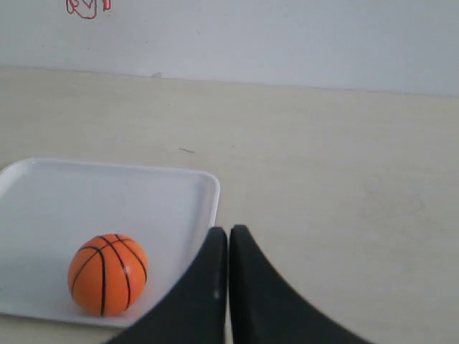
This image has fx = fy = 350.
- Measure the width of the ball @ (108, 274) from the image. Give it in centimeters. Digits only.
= 6
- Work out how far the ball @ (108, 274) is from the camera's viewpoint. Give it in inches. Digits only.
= 10
